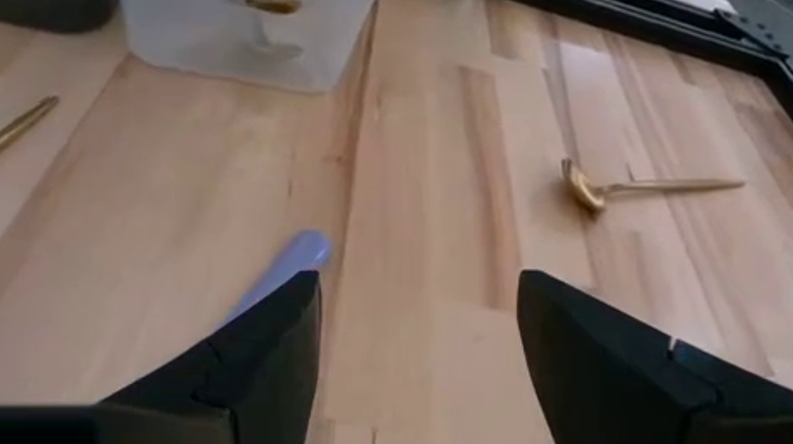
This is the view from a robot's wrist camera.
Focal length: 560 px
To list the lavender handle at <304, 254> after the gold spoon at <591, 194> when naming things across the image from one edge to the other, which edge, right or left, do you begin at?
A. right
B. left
A
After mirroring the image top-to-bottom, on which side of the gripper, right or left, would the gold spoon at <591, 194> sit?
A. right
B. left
A
